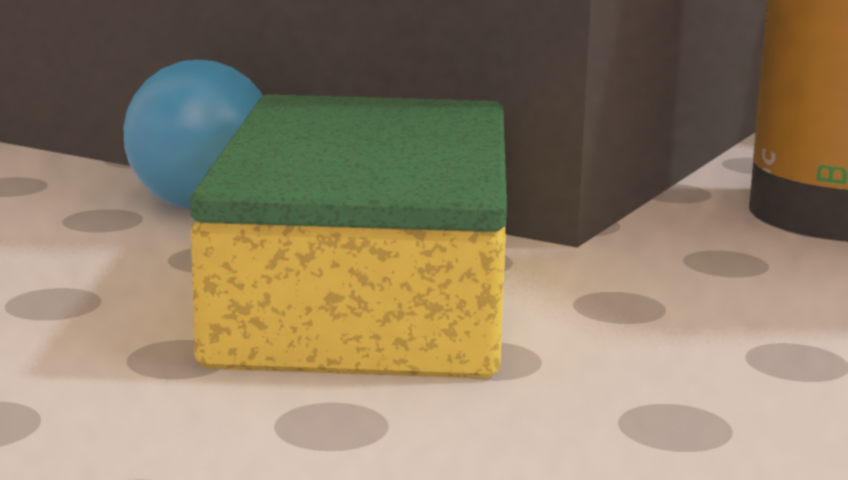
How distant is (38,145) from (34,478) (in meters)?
0.242

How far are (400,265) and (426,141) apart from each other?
0.054 m

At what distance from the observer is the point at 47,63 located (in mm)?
474

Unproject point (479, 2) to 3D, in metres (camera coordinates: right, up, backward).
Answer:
(0.015, 0.064, -0.392)

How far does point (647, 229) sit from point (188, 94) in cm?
13.4

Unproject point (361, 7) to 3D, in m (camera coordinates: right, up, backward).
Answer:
(-0.018, 0.065, -0.410)

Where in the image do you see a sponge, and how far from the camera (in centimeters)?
[354, 239], 29.9 centimeters

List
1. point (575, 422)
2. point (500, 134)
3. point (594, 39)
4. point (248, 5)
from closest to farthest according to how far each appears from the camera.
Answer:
1. point (575, 422)
2. point (500, 134)
3. point (594, 39)
4. point (248, 5)

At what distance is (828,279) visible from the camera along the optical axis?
1.232 ft

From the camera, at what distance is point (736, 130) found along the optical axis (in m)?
0.509

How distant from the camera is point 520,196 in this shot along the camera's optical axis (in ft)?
1.315

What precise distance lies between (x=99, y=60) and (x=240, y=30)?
0.188 ft

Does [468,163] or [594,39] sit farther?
[594,39]

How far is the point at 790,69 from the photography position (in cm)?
40.4

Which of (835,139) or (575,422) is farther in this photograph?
(835,139)

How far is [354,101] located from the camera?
0.386m

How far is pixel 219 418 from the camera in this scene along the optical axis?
0.288m

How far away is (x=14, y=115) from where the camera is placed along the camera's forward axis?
1.599 feet
